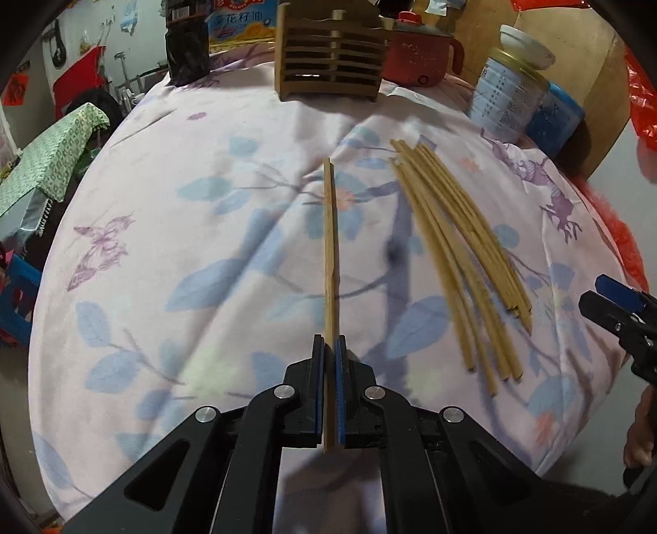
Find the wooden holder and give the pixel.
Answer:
[331, 58]

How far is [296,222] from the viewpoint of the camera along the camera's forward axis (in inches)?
6.57

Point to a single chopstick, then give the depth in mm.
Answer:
(331, 247), 161 mm

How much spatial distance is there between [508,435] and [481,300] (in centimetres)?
9.8

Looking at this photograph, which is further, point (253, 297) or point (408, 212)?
point (408, 212)

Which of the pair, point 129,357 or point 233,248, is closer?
point 129,357

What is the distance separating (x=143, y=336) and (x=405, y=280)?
16.5cm

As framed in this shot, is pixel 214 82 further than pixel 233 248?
Yes

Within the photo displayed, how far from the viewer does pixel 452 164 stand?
24.2 cm

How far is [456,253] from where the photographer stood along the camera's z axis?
173mm

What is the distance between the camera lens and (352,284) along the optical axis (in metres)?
0.151

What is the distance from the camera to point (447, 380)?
0.129 m

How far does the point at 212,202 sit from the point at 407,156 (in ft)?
0.622

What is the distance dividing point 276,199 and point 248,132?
4.28 inches

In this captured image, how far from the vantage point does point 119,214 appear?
14.9 cm

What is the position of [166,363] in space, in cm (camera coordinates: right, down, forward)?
(-8.9, 4.5, 11.0)

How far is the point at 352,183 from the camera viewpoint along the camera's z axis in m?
0.195

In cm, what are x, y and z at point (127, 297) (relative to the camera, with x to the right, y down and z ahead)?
(-12.8, 1.1, 12.2)

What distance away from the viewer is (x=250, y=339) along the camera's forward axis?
12.6 cm
